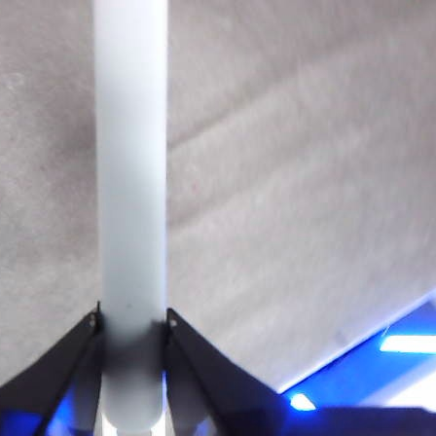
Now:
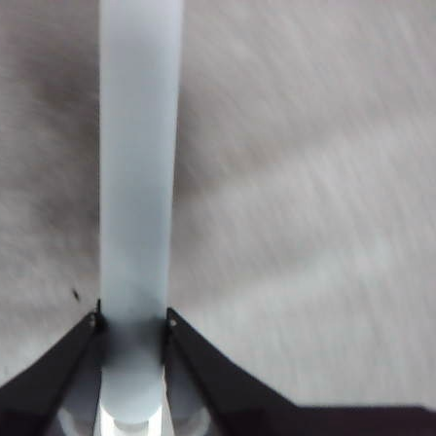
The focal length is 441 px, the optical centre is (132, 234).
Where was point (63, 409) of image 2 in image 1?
on the gripper
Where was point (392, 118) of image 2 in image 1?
[340, 39]
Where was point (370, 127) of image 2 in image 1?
[325, 49]
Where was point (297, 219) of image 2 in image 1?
[285, 126]
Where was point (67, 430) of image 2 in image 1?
on the gripper
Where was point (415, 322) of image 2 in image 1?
[389, 180]
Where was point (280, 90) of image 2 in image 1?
[253, 39]
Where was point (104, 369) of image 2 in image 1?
moved
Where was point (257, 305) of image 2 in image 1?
[268, 192]
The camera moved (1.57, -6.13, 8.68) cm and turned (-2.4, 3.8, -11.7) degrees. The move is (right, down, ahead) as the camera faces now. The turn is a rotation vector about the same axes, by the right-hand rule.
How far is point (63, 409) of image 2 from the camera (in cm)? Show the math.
Same point in image 1: it moves with the camera, so can't triangulate
Depth by eye ≈ 8.7 cm
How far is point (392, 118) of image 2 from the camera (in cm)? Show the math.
Same point in image 1: (340, 39)
Lens distortion: small
Without the rotation = (340, 39) rotated by (2.4, -3.8, 11.7) degrees = (345, 66)
Disparity in y = 66 - 118 = -52 px
Pixels from centre = 66 - 234 = -168 px
Depth = (focal length * move down - pixels from centre * move ahead) / disparity = (441 * (-6.13) - (-168) * 8.68) / (-52) = (-2703.33 - (-1458.24)) / (-52) = -1245.09 / (-52) = 23.9 cm
